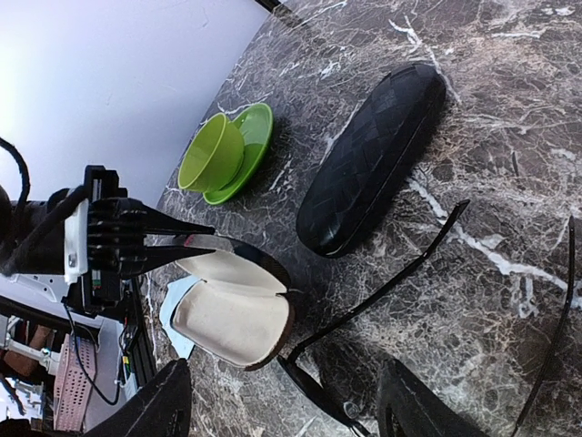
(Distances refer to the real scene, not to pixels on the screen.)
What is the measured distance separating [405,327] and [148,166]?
66.0cm

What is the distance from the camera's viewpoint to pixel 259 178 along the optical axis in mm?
360

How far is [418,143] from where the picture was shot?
0.621 ft

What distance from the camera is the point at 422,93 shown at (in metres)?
0.179

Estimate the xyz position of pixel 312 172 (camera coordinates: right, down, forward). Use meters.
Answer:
(0.028, -0.044, 0.290)

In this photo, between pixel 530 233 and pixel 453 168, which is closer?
pixel 530 233

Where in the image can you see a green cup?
[211, 153]

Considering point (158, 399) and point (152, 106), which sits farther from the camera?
point (152, 106)

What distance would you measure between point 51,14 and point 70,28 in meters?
0.065

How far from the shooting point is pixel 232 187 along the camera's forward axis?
1.260 feet

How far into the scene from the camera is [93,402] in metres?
0.605

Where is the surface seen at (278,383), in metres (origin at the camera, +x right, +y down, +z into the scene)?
(-0.003, 0.128, 0.221)

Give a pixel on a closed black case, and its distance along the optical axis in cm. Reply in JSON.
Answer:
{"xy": [373, 174], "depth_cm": 18.7}

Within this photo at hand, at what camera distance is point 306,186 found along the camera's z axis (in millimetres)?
290

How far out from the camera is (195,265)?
26.6cm

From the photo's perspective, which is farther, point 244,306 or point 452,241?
point 244,306

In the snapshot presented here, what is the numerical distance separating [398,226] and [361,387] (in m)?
0.107

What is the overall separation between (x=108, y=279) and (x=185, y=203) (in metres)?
0.355

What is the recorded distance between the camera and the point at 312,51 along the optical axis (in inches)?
15.48
